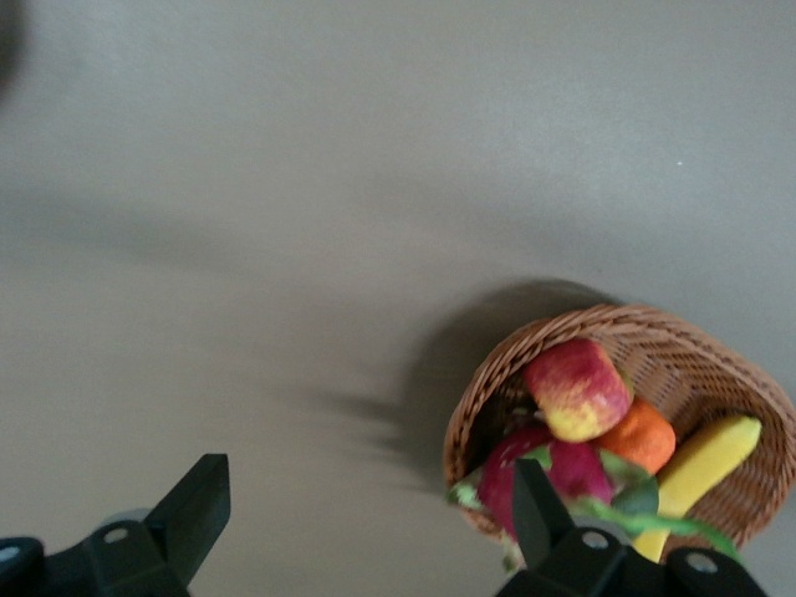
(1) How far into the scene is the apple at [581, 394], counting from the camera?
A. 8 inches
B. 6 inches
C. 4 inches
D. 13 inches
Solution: D
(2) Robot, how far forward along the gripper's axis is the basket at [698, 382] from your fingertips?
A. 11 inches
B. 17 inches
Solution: A
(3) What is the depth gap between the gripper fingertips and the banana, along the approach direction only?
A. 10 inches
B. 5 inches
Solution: A
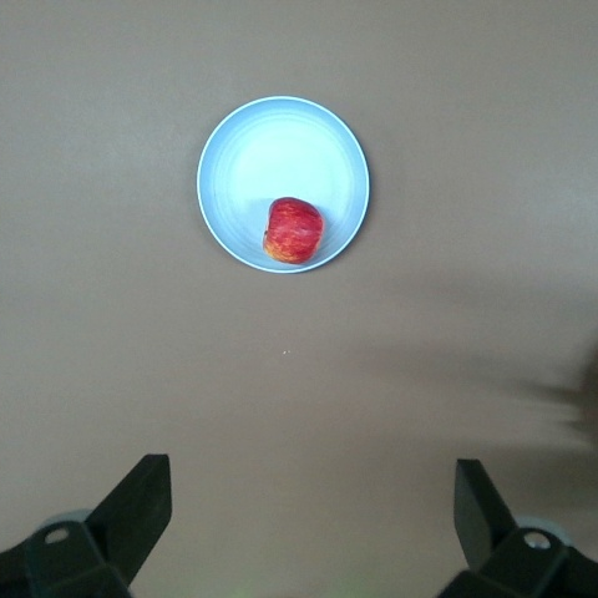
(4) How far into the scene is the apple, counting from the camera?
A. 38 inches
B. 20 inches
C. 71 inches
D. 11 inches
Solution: B
